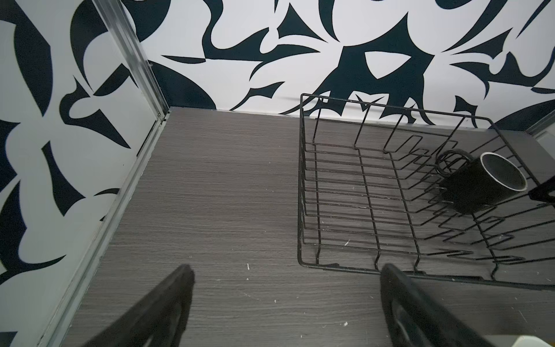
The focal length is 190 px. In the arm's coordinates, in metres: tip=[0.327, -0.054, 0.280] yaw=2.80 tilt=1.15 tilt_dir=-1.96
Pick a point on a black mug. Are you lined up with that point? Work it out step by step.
Black mug: at (488, 180)
Spot straight below the gripper: (267, 314)
Offset right in the image ~ 0.379 m
Offset up in the image ~ 0.175 m
Image right, in the arm's axes = (cos(yaw), sin(yaw)) = (cos(2.80), sin(2.80)) = (-0.942, 0.335)
Image up, in the arm's axes = (-sin(yaw), cos(yaw)) = (-0.335, -0.942)
Move = offset right * image right + offset up * image up = 0.379 * (-0.942, 0.335) + 0.175 * (-0.335, -0.942) = (-0.416, -0.038) m
Goal = tip + move = (0.327, -0.054) + (-0.416, -0.038) = (-0.089, -0.092) m
Length of the move = sqrt((-0.416)**2 + (-0.038)**2) = 0.418 m
Lined up (within 0.02 m)? 0.418 >= 0.02, so no
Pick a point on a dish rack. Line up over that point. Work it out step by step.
Dish rack: at (376, 216)
Spot straight below the gripper: (267, 314)
Offset right in the image ~ 0.221 m
Offset up in the image ~ 0.157 m
Image right, in the arm's axes = (cos(yaw), sin(yaw)) = (cos(2.80), sin(2.80)) = (-0.942, 0.335)
Image up, in the arm's axes = (-sin(yaw), cos(yaw)) = (-0.335, -0.942)
Move = offset right * image right + offset up * image up = 0.221 * (-0.942, 0.335) + 0.157 * (-0.335, -0.942) = (-0.261, -0.074) m
Goal = tip + move = (0.327, -0.054) + (-0.261, -0.074) = (0.066, -0.128) m
Length of the move = sqrt((-0.261)**2 + (-0.074)**2) = 0.271 m
Lined up before the move (within 0.02 m)? 0.271 >= 0.02, so no
